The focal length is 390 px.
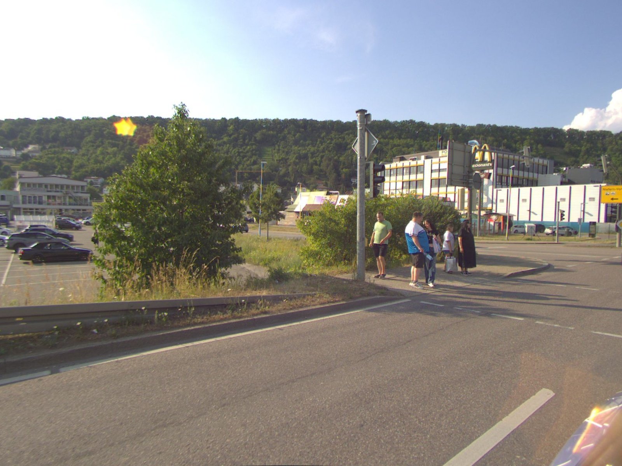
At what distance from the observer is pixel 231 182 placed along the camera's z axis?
969 centimetres

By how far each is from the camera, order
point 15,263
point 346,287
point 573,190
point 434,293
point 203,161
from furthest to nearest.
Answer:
point 573,190
point 15,263
point 203,161
point 434,293
point 346,287

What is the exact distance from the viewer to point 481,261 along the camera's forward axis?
14.8 meters

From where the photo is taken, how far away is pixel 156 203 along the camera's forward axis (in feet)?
30.2

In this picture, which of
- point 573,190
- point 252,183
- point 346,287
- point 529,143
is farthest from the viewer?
point 573,190

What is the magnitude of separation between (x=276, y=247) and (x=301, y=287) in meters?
22.9

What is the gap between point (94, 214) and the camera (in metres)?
9.02

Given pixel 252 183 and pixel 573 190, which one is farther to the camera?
pixel 573 190

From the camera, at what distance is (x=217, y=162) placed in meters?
9.70

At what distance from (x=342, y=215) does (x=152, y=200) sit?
5.68 meters

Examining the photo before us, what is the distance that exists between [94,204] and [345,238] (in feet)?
24.0

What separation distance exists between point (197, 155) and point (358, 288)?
5.17 meters

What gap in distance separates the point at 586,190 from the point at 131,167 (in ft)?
302

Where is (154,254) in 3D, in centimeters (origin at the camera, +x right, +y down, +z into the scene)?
(-412, 54, 993)

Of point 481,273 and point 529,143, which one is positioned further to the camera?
point 529,143

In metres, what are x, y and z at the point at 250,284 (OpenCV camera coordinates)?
(-1.31, 1.06, 8.18)

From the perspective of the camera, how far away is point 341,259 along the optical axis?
12497mm

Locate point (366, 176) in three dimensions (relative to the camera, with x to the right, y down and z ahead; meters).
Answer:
(1.32, -1.32, 9.36)

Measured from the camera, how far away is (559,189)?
273 ft

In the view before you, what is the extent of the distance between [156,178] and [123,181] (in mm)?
799

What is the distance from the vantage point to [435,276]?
997cm

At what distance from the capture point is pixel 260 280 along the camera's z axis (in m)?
8.37
